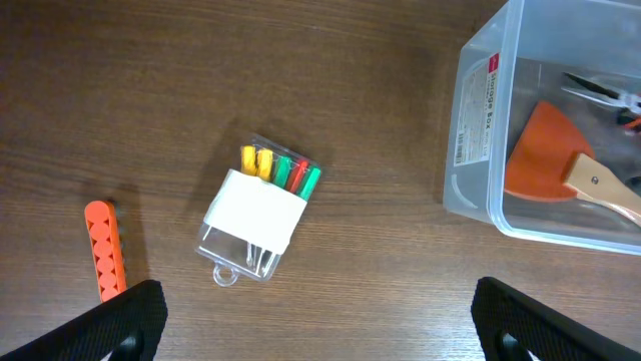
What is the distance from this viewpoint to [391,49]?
310 mm

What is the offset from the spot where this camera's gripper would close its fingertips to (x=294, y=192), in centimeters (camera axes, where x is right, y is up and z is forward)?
(-2.2, 2.5, 18.6)

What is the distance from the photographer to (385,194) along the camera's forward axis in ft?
1.00

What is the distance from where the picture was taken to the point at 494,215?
8.44 inches

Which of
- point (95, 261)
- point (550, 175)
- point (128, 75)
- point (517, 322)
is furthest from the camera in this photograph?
point (550, 175)

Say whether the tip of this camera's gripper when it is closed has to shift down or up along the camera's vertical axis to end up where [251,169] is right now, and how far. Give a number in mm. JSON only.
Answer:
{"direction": "up", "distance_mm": 43}

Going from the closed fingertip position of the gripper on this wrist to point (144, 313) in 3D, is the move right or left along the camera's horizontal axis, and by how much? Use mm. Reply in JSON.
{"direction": "left", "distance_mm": 46}

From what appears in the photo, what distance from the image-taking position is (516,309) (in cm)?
7.5

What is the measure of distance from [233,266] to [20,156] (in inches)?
8.14

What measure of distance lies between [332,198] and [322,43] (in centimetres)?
14.5

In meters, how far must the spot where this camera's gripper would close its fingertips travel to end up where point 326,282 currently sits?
0.21

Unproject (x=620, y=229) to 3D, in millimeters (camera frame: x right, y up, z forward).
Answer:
(303, -48, 326)

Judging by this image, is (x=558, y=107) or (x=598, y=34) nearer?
(x=598, y=34)

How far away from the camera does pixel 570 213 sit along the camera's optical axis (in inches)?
12.67

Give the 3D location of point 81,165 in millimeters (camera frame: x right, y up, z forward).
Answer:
(-210, 14, 282)

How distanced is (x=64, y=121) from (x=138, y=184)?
0.08 m

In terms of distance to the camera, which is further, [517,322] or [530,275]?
[530,275]

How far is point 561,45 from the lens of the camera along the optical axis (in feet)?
0.96

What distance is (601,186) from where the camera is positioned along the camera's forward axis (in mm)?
306

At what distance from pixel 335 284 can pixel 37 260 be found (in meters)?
0.26

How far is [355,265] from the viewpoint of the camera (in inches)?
11.85

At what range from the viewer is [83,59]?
0.28m

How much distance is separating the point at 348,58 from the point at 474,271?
0.24 m

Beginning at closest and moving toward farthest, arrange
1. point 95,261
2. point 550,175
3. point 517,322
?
point 517,322 → point 95,261 → point 550,175

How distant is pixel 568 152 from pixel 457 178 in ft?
0.41

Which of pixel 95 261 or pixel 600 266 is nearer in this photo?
pixel 95 261

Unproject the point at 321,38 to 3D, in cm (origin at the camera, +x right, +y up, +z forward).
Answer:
(-0.1, 13.4, 30.4)
